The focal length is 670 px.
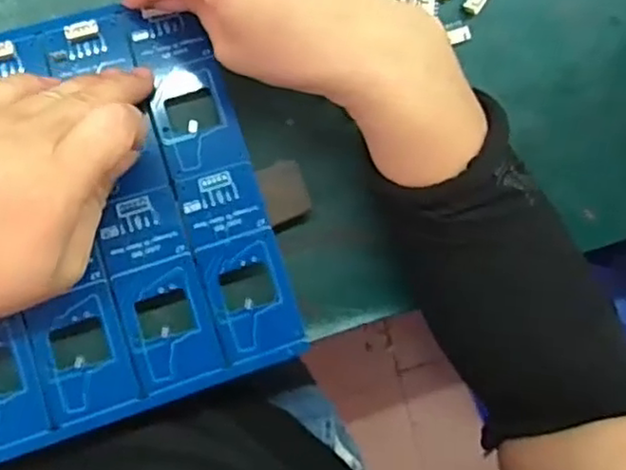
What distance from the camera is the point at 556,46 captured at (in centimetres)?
38.2

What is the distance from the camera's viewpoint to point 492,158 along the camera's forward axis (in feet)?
0.968

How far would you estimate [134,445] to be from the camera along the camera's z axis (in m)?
0.359

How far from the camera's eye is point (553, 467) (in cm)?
32.5

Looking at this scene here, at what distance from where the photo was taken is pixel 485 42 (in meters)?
0.366

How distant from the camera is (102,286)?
313 mm

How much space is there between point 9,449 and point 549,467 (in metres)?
0.239

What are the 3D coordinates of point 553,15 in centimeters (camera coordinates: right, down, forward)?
(13.6, -12.5, 37.8)

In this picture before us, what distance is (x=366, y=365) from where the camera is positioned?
1286mm

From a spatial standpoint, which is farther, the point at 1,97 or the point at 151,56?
the point at 151,56

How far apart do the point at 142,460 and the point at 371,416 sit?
0.980 m

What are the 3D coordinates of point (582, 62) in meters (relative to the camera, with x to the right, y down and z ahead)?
(0.155, -0.101, 0.389)

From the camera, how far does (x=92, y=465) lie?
1.121 feet

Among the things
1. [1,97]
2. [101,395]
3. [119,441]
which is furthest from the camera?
[119,441]

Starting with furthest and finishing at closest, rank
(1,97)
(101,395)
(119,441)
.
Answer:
(119,441), (101,395), (1,97)

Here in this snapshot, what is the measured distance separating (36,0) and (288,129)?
14.1 cm

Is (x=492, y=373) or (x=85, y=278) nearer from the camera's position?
(x=85, y=278)

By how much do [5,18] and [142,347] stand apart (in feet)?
0.561

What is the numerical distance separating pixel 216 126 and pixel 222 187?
0.098 feet

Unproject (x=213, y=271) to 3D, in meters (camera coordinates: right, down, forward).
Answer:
(-0.048, 0.016, 0.322)

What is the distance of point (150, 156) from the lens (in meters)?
0.317

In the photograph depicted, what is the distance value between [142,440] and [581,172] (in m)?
0.281
